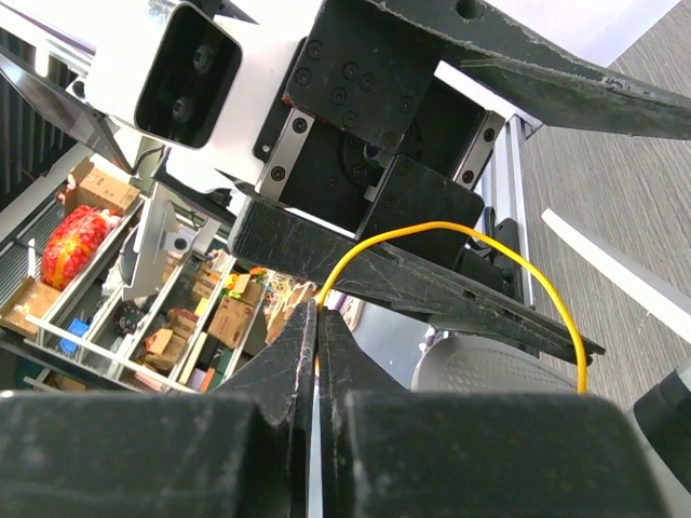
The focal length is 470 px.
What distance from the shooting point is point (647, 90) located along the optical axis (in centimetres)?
13.3

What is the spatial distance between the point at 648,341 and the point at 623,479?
330 millimetres

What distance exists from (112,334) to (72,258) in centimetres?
65.1

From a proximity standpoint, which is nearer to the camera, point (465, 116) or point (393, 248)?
point (393, 248)

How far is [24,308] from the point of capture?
330.4cm

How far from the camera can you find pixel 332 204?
0.196 m

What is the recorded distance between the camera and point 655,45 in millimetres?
460

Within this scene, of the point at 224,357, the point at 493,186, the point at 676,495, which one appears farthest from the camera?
the point at 224,357

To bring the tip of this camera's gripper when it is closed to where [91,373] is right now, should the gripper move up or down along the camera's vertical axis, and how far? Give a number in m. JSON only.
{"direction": "down", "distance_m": 0.846}

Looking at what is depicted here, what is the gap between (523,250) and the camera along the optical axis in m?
0.485

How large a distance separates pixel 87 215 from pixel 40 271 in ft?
1.837

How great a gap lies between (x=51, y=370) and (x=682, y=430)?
4.260 m

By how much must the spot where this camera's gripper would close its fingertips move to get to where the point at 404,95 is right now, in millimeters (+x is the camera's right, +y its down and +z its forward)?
(31, -80, 29)

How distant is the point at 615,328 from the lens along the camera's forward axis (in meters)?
0.335

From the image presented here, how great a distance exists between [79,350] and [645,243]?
12.417 ft

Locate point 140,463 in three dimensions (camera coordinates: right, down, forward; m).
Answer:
(-0.014, 0.014, 0.031)

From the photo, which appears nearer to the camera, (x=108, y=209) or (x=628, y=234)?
(x=628, y=234)

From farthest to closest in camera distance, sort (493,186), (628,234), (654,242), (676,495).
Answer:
(493,186) → (628,234) → (654,242) → (676,495)

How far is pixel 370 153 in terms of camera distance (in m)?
0.194

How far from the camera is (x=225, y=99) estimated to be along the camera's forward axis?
6.88 inches

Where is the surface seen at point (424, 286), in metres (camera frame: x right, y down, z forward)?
(0.026, 0.009, 0.157)

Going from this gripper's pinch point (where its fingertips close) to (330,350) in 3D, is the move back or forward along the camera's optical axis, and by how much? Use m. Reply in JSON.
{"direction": "back", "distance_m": 0.048}

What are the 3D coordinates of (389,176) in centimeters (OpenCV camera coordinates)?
(1.7, -3.3, 18.7)

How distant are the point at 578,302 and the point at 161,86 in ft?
1.149

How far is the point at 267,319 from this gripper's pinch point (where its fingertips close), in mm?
4003

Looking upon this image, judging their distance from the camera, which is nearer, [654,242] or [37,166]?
[654,242]

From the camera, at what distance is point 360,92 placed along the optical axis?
17.4 centimetres
